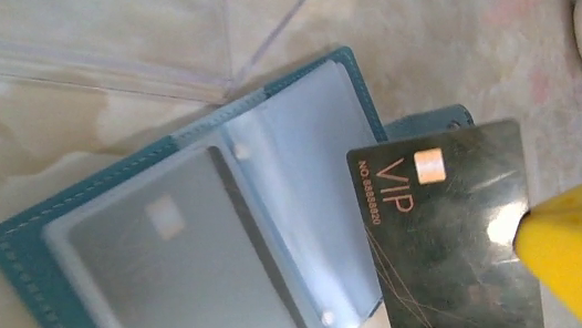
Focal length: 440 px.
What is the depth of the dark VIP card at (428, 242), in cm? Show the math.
Actual span ~ 4.8 cm
Edges: (372, 249), (514, 232)
Apparent span = sqrt((514 - 372)**2 + (249 - 232)**2) = 143 px
Distance = focal length * actual span / apparent span = 440 * 4.8 / 143 = 14.8 cm
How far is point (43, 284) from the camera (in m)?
0.11
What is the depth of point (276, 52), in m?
0.17
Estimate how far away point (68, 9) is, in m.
0.12
